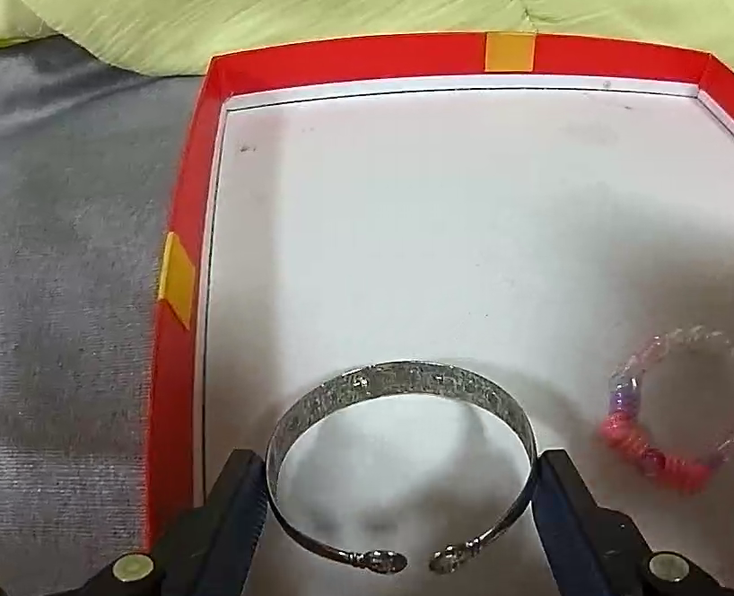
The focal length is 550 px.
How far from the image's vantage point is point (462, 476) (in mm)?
135

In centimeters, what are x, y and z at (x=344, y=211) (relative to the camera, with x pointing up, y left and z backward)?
(3.1, 0.8, -19.8)

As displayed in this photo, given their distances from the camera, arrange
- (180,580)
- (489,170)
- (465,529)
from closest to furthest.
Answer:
(180,580) < (465,529) < (489,170)

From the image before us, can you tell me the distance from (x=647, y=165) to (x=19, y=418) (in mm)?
263

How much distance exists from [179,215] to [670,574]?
0.157 meters

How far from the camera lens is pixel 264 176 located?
0.213 metres

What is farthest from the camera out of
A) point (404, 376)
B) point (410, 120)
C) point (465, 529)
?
point (410, 120)

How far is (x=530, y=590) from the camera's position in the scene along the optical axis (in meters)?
0.115

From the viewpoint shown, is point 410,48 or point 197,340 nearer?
point 197,340

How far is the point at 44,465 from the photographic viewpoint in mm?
142

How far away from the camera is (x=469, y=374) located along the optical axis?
0.488ft

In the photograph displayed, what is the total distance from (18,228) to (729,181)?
321mm

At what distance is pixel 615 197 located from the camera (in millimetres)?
201

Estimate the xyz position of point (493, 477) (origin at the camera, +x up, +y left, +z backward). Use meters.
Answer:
(-0.046, -0.032, -0.134)

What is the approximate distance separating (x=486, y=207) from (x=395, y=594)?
0.136 metres

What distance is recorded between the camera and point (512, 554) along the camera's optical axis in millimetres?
121

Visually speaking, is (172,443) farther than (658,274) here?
No

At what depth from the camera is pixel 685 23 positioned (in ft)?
0.838

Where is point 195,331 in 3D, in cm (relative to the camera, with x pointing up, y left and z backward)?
(-1.0, 5.1, -15.9)

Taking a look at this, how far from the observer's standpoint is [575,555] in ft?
0.271

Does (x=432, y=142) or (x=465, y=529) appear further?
(x=432, y=142)

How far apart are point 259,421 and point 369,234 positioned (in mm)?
77

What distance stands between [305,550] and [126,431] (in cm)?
6.7
